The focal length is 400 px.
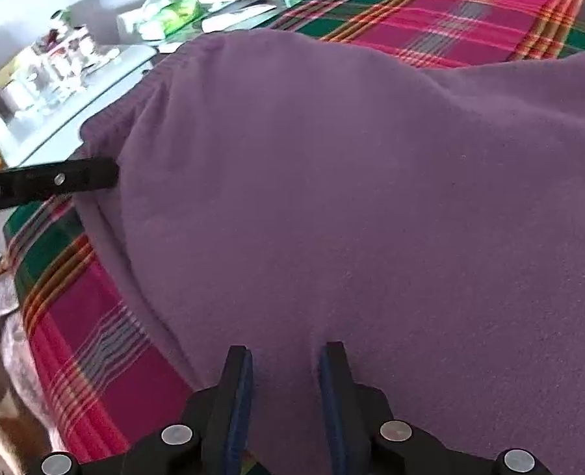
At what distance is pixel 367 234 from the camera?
140 millimetres

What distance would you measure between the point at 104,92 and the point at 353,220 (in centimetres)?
80.4

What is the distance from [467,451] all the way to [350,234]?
0.083 metres

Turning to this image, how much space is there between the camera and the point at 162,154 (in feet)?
0.662

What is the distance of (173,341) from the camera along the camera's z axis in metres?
0.144

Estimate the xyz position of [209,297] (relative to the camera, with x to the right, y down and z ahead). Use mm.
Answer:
(-31, 23, 147)

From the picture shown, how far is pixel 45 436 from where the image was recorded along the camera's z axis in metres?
0.436

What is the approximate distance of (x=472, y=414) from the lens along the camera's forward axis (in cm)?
9.7

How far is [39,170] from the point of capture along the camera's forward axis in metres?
0.173

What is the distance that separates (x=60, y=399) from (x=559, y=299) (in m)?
0.205

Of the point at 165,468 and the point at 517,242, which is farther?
the point at 517,242

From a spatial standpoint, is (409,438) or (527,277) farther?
(527,277)

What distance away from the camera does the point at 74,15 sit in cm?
98.6

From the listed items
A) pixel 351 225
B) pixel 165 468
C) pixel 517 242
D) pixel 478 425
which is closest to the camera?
pixel 165 468

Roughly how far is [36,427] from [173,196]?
0.499m

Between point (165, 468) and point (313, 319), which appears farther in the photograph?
point (313, 319)

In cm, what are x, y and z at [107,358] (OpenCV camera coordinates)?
(-8.2, 5.3, 15.8)

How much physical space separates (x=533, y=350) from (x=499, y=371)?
0.49 inches

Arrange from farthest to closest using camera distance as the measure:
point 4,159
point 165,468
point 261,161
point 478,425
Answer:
1. point 4,159
2. point 261,161
3. point 478,425
4. point 165,468

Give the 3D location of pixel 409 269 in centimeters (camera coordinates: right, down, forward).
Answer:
(3.8, 1.0, 12.8)

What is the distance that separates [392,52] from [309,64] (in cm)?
7.8

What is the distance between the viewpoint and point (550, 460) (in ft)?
0.265

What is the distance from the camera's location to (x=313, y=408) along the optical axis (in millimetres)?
115
